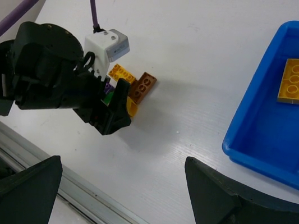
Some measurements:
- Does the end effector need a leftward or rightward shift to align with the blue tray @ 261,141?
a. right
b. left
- a
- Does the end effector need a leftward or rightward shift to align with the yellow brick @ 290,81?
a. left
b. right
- b
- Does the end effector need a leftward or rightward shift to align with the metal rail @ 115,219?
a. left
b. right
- a
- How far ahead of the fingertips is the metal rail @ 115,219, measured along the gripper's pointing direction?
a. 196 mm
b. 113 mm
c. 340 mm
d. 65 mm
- d
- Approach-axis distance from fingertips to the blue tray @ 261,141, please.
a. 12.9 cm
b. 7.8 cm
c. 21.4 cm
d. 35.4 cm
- a
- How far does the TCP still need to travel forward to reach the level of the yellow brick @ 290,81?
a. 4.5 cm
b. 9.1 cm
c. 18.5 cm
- c
